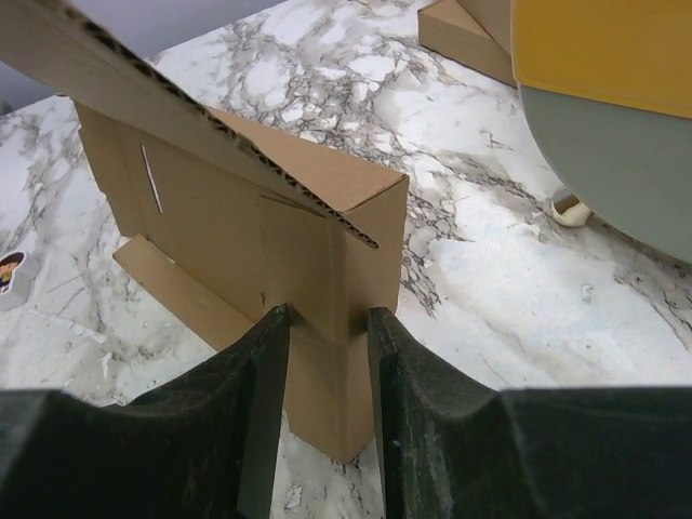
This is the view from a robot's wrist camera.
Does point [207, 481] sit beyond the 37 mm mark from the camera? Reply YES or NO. YES
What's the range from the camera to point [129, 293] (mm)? 307 mm
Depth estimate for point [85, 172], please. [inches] 16.9 in
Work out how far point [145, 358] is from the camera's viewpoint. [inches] 10.5 in
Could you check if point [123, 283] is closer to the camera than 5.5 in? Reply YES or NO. NO
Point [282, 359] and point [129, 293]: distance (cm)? 22.7 cm
